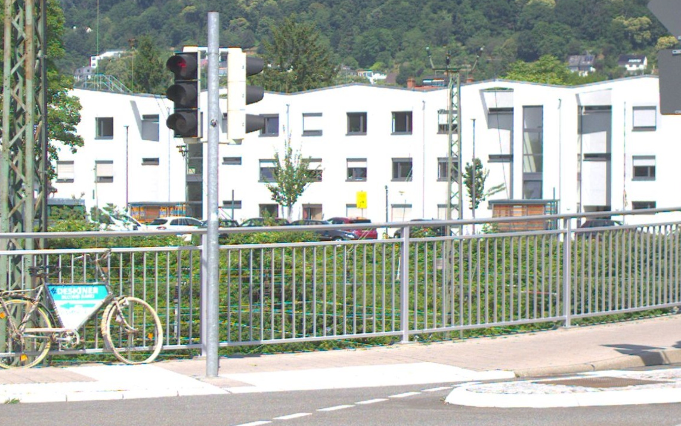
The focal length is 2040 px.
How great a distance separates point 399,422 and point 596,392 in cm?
202

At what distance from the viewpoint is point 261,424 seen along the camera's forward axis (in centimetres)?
1497

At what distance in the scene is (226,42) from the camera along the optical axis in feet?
62.4

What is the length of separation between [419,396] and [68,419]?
10.7 feet

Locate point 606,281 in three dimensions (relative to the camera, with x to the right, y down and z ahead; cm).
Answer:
(309, 79, 2383)

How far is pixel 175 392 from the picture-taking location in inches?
706

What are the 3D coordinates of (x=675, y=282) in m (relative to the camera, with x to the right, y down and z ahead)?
(4.06, 0.84, 24.87)

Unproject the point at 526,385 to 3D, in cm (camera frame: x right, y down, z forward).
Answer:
(157, 144, 1727)

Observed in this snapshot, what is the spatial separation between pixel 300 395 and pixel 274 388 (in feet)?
2.16

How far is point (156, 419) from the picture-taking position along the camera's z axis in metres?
15.5

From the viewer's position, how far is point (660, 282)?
24.5m

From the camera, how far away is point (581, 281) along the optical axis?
77.1 feet

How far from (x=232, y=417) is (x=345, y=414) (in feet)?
2.87

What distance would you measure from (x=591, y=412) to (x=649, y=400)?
27.4 inches

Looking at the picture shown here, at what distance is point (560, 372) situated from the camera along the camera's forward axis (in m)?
19.8

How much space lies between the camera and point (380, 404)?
16.6m

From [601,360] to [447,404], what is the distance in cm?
440

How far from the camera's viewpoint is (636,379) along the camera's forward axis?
1777cm
